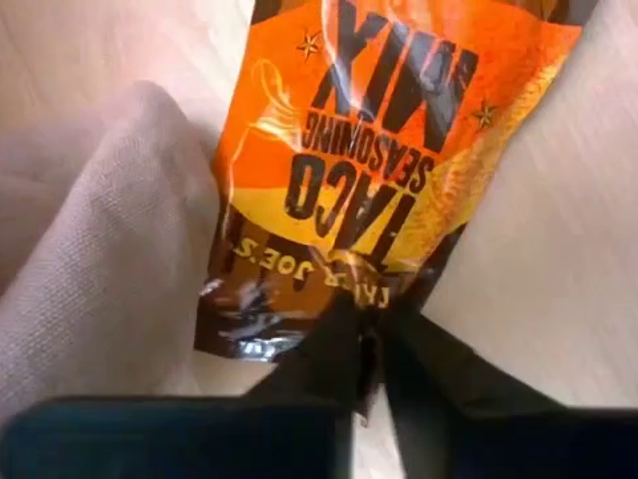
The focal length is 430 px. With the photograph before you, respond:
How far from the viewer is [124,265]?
86mm

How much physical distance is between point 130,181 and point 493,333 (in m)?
0.09

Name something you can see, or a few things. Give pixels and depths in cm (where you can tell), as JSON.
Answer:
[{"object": "orange-brown sachet", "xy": [406, 159], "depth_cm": 9.7}, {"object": "beige cloth", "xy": [63, 253]}]

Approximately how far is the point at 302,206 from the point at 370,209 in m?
0.02

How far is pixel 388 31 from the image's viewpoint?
0.310ft

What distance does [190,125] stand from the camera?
10.4 centimetres

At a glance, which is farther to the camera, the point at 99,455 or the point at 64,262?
the point at 64,262

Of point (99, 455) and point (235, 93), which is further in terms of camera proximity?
point (235, 93)

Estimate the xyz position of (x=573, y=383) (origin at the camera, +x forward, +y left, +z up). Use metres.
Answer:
(0.104, -0.062, -0.035)

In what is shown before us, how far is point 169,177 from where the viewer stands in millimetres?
94

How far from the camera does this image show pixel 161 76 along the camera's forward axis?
0.11m

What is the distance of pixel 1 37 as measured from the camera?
10.7 centimetres

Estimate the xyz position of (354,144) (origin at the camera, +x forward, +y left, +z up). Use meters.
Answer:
(0.097, -0.008, 0.021)

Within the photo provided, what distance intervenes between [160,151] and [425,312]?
0.07 meters

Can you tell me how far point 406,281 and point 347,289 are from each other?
0.045 ft

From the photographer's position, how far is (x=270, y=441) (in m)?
0.04

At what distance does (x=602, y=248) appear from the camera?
103mm
